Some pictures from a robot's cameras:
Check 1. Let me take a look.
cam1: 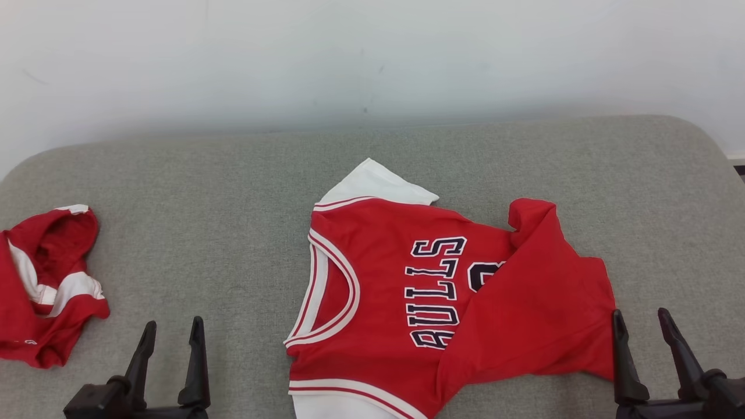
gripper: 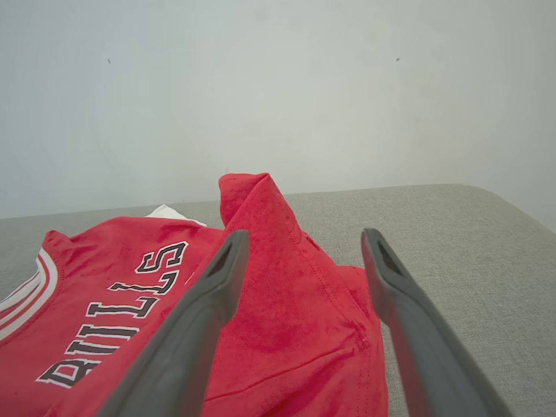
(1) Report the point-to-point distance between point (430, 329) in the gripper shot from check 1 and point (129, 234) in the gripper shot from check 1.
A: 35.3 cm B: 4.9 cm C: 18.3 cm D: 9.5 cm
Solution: A
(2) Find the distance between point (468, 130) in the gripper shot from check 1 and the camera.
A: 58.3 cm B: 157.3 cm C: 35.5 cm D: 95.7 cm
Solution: A
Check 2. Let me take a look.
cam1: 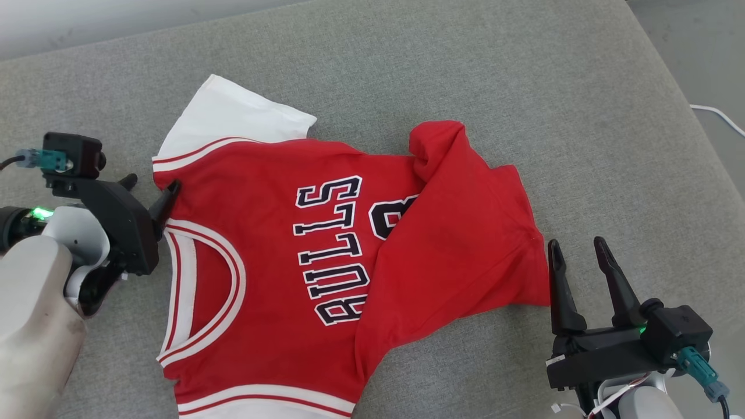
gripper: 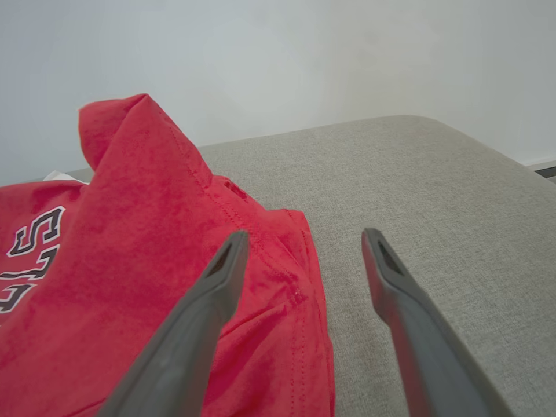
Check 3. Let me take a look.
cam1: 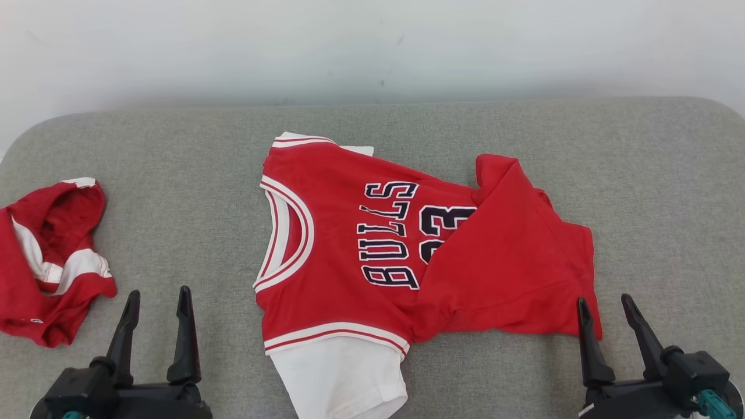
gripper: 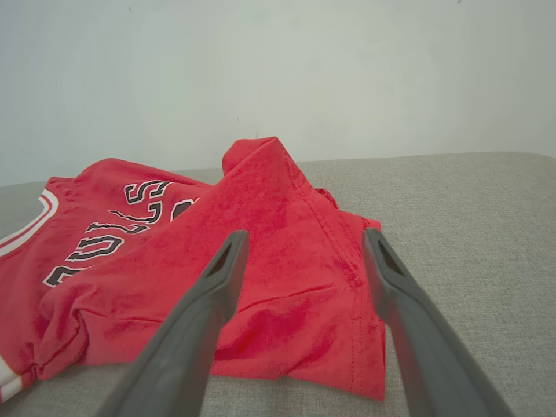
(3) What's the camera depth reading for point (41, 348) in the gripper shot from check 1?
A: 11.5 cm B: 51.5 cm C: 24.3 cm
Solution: C
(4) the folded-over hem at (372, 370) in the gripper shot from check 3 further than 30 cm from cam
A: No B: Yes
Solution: A
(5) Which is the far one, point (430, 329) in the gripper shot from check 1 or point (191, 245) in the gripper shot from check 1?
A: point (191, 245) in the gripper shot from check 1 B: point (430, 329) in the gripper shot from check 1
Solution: A
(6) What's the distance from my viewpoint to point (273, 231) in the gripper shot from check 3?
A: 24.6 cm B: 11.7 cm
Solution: A
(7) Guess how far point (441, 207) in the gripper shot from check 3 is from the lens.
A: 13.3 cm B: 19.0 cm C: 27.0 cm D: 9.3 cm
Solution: C
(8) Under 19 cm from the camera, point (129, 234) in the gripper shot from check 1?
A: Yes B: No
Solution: B
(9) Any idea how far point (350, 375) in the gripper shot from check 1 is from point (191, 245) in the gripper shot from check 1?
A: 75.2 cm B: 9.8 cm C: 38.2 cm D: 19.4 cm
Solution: D
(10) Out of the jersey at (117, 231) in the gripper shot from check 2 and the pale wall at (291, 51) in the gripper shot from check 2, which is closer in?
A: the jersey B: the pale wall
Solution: A
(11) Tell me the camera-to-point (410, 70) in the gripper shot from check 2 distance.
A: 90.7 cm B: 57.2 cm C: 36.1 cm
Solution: B
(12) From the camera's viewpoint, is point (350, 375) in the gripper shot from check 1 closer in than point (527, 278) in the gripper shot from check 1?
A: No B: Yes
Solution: B
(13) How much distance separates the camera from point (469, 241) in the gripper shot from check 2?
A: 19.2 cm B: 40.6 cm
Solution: A
